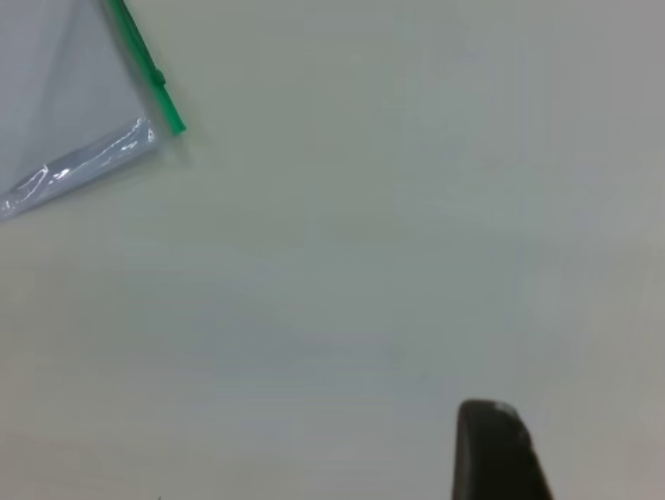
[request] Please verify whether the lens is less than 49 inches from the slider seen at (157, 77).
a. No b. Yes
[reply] b
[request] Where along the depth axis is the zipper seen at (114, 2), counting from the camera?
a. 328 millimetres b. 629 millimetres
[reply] b
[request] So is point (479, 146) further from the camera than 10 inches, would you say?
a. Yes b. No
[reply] a
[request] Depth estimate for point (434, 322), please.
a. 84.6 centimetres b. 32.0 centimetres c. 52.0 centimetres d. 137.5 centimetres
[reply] c
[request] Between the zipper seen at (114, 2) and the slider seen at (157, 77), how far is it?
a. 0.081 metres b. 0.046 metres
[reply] a
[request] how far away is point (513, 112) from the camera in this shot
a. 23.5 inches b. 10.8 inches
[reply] a
